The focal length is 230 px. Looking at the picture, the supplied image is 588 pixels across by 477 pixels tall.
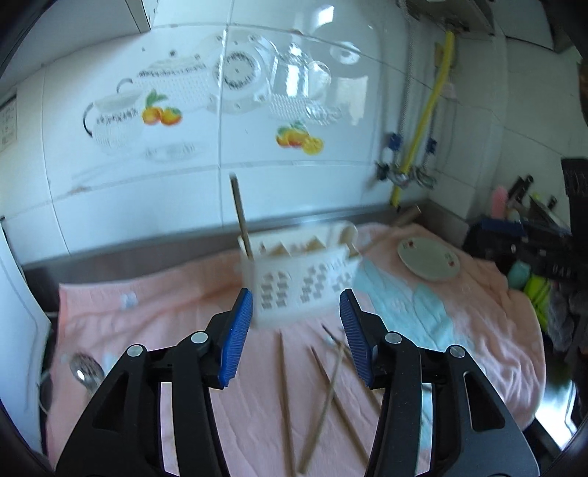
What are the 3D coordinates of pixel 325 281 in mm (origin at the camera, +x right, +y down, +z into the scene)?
(45, 70, 345)

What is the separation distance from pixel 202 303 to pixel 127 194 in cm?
23.2

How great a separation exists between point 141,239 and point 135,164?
0.432 feet

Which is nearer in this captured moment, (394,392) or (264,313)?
(394,392)

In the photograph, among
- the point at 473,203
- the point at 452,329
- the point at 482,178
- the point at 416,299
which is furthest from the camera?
the point at 473,203

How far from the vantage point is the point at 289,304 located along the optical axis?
338 millimetres

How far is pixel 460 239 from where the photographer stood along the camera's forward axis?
0.562m

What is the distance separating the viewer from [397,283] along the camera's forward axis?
471mm

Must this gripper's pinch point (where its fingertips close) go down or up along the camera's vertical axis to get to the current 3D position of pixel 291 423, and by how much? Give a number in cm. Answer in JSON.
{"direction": "down", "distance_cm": 19.9}

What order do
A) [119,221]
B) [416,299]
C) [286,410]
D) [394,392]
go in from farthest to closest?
[416,299] > [119,221] > [286,410] > [394,392]

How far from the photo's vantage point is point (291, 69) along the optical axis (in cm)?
30.7

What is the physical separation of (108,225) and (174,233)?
13.0 cm

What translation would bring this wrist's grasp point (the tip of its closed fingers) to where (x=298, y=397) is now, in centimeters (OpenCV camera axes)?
(0.2, 18.0, 11.7)

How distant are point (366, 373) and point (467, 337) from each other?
43.6 centimetres

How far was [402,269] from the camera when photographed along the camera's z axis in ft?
1.689

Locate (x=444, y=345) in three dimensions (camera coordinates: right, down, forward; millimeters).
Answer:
(272, 200, 315)

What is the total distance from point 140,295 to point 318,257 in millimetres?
325

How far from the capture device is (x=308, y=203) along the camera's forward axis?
1.532 feet

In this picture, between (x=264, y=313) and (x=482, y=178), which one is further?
(x=482, y=178)

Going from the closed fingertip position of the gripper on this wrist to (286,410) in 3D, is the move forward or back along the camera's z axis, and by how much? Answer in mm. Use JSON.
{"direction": "forward", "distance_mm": 98}

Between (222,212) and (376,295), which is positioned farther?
(376,295)

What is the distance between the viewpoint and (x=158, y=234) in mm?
348

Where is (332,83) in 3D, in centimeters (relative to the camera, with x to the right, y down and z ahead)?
(6.7, -28.9, 35.1)

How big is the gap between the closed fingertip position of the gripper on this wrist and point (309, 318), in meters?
0.267

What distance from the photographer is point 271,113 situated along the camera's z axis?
0.338 meters

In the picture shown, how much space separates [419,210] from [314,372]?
588 millimetres

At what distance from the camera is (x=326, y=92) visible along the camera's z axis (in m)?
0.356
